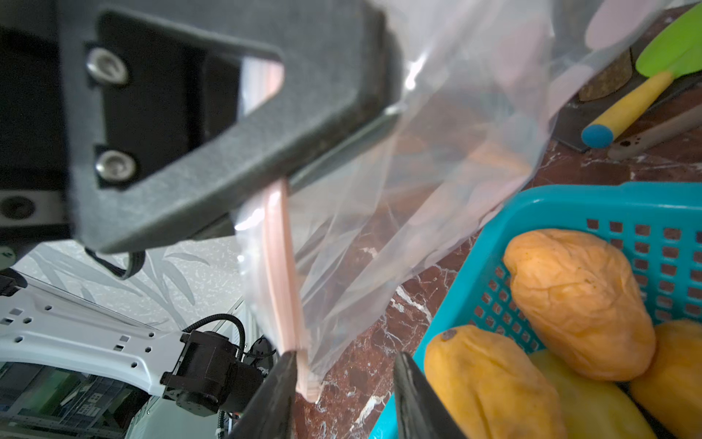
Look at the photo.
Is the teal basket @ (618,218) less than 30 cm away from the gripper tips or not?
Yes
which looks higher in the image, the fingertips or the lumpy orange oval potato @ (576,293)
The lumpy orange oval potato @ (576,293) is higher in the image.
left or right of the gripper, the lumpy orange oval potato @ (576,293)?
I'm going with right.
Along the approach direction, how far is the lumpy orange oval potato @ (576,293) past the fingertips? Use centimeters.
Approximately 4.6 cm.
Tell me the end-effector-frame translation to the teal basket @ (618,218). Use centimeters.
It's 16.5 cm right, 2.3 cm up and 7.2 cm forward.
